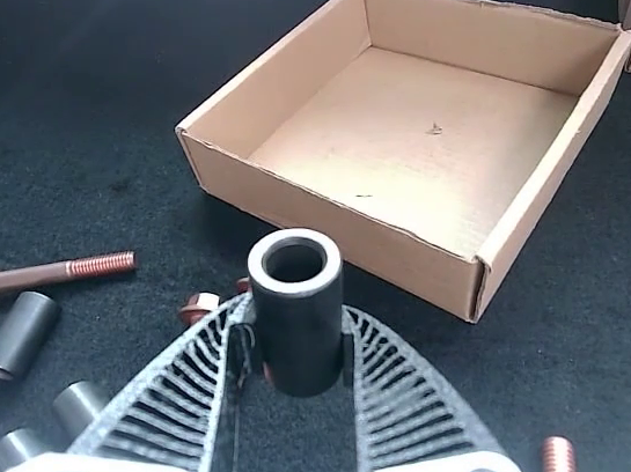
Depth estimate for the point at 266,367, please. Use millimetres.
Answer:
125 mm
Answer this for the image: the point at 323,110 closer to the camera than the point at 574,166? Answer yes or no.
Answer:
no
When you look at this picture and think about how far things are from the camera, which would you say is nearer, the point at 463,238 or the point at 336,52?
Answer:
the point at 463,238
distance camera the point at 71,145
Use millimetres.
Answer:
316 mm
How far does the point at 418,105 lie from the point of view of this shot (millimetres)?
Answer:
294 mm
